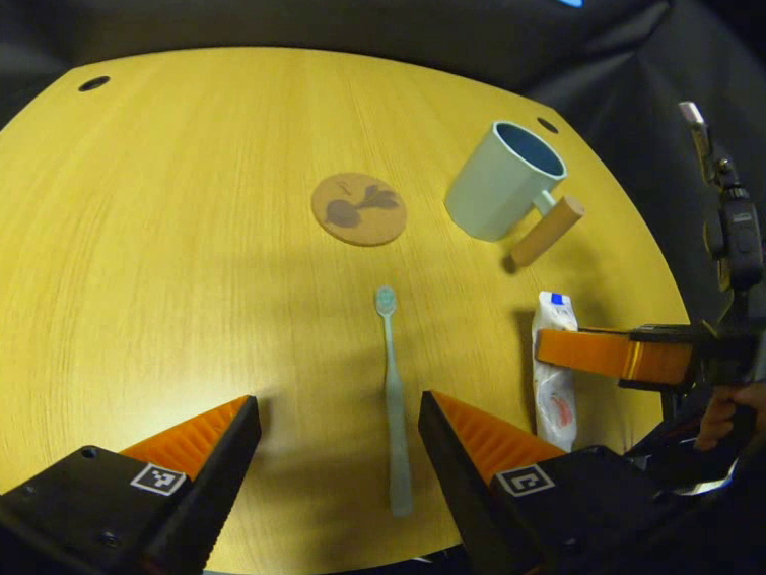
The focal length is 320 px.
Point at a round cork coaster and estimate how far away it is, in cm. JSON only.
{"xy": [359, 210], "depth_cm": 27.1}
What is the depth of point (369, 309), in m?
0.23
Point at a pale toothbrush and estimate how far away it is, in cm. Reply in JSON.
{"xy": [387, 302], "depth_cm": 22.5}
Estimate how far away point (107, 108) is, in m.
0.29
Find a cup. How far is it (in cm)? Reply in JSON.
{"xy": [512, 170], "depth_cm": 20.8}
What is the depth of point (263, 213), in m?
0.25
